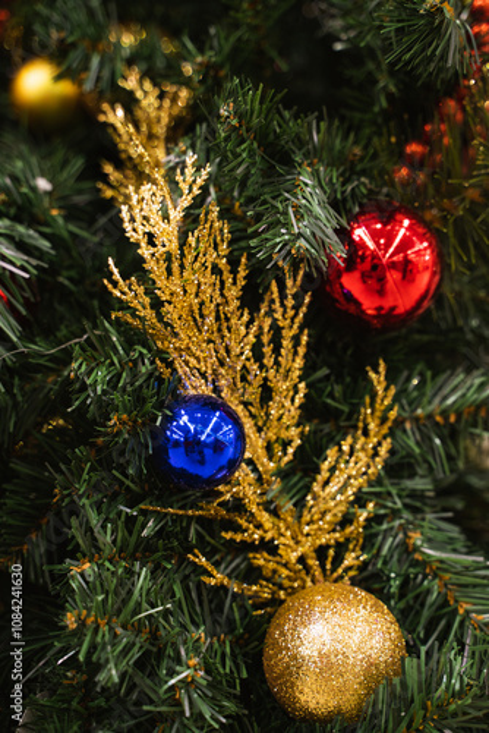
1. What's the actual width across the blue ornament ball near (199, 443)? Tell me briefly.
Something like 0.052 metres.
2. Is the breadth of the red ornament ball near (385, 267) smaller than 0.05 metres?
no
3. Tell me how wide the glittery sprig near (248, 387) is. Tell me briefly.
I'd say 0.155 metres.
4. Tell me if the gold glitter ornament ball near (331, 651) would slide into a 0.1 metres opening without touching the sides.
yes
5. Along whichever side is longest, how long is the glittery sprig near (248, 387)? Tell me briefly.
Looks like 0.286 metres.
